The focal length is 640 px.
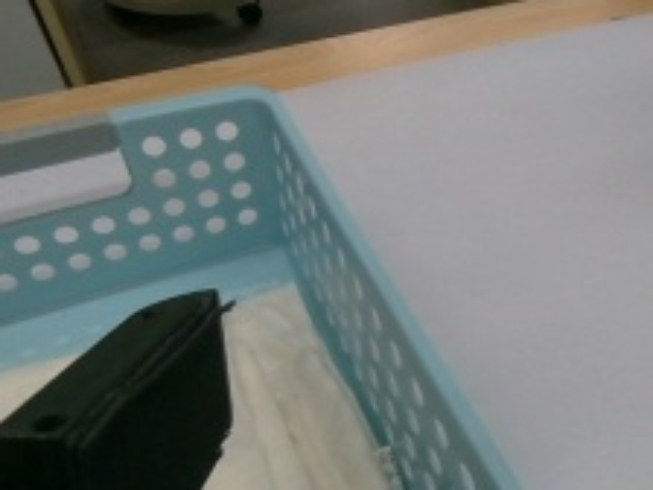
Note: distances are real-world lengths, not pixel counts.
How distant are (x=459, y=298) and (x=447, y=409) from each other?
13.4 centimetres

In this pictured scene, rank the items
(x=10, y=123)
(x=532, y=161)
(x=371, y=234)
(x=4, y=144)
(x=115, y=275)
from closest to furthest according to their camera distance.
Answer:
1. (x=4, y=144)
2. (x=115, y=275)
3. (x=371, y=234)
4. (x=532, y=161)
5. (x=10, y=123)

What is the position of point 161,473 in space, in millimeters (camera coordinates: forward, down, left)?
(78, 27, 19)

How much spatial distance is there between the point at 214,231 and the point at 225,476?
129 mm

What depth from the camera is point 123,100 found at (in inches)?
18.89

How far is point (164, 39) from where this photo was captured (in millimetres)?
1804

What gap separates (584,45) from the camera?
18.26 inches

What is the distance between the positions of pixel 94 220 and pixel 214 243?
53mm

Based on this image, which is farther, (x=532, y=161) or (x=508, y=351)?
(x=532, y=161)

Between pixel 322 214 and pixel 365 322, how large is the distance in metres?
0.045

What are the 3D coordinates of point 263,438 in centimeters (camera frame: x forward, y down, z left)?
(23.1, 7.0, 2.2)

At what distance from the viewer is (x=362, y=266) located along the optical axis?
20.8cm

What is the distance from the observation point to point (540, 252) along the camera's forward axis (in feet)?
1.028

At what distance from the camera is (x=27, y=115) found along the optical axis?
0.471 meters

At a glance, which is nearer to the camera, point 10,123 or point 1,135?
point 1,135

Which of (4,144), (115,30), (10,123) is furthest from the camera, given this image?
(115,30)

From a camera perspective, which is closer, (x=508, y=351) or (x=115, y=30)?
(x=508, y=351)

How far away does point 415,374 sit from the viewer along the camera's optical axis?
0.184 m

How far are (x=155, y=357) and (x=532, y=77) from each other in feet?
1.355

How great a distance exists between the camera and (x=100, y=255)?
11.91 inches

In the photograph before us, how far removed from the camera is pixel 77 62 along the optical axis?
143.8cm

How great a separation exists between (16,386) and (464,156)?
10.02 inches

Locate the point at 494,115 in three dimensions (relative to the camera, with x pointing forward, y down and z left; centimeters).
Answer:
(40.4, -8.4, -10.9)
